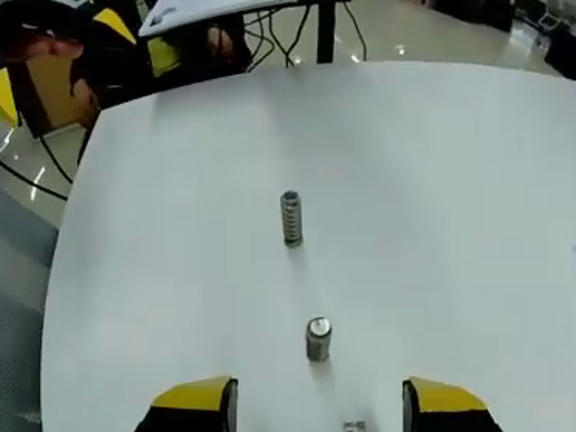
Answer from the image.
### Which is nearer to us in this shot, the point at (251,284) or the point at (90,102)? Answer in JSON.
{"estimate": "point at (251,284)"}

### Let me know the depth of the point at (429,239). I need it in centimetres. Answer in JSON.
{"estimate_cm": 28.5}

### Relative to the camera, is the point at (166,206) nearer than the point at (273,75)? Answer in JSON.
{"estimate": true}

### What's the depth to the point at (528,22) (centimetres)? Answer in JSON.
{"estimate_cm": 318.2}

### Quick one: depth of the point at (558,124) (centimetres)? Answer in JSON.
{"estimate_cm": 44.1}

